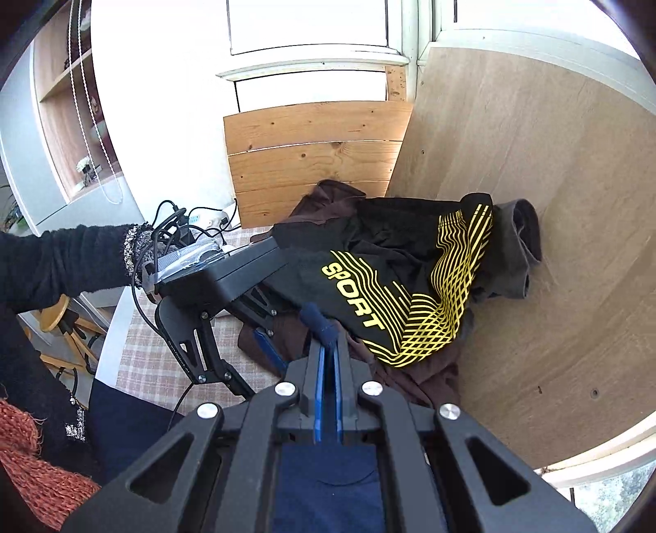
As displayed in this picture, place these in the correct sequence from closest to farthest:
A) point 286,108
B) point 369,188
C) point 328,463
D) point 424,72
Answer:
1. point 328,463
2. point 424,72
3. point 286,108
4. point 369,188

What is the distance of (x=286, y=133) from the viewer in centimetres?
47.6

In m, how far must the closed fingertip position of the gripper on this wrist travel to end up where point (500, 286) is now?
0.190

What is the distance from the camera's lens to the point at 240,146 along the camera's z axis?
0.482 m

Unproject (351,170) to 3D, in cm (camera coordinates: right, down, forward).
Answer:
(5.5, -23.1, 53.7)

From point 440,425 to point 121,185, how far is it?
0.800 metres

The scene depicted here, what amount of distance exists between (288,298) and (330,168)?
1.097 ft

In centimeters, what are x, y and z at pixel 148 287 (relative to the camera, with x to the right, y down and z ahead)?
(-17.4, 1.4, 20.1)

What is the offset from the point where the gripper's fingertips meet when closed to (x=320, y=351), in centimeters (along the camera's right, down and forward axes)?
(-0.4, -0.2, -2.2)

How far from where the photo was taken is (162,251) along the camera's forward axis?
21.6 centimetres

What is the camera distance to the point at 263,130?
0.466 m

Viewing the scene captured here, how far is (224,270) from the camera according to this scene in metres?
0.175

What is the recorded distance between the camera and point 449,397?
258mm

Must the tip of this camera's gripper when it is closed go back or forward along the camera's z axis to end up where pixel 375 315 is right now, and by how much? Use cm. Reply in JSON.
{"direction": "forward", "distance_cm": 17.0}

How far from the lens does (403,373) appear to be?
27.6 cm

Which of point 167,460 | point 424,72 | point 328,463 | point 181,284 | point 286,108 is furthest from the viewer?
point 286,108

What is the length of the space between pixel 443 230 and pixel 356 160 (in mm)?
309

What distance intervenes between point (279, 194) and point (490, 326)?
497 millimetres

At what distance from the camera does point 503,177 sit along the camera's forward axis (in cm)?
22.3

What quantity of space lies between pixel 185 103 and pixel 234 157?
18.4 cm

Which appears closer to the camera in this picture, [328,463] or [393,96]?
[328,463]

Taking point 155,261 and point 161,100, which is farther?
point 161,100

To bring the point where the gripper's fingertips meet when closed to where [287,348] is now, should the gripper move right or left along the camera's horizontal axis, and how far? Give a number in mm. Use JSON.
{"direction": "left", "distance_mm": 54}

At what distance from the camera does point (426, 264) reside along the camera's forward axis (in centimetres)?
32.0

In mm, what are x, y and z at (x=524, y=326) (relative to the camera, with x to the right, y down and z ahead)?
(203, 55, 197)

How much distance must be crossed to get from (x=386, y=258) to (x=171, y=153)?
0.539 m

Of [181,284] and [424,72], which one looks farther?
[424,72]
